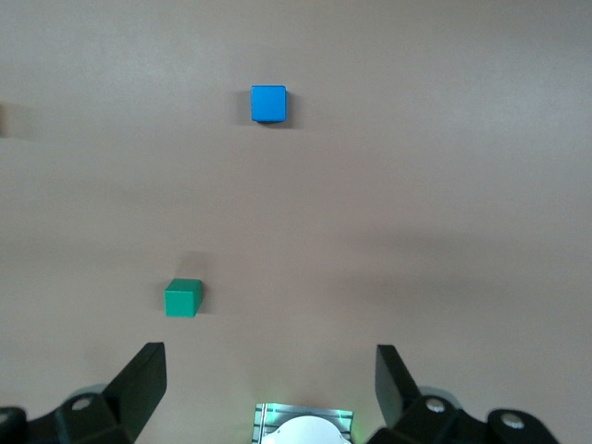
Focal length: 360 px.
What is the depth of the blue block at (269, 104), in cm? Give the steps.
True size ≈ 5.2 cm
Edge pixels: (269, 85), (269, 122)
Apparent size = 122 - 85 = 37 px
Distance = focal length × true size / apparent size = 360 × 5.2 / 37 = 50.6 cm
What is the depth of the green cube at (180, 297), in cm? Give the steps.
True size ≈ 6.3 cm
Edge pixels: (164, 297), (202, 297)
Apparent size = 202 - 164 = 38 px
Distance = focal length × true size / apparent size = 360 × 6.3 / 38 = 59.7 cm
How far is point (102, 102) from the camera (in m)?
0.559
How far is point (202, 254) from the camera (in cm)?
62.8
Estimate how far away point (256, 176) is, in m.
0.594
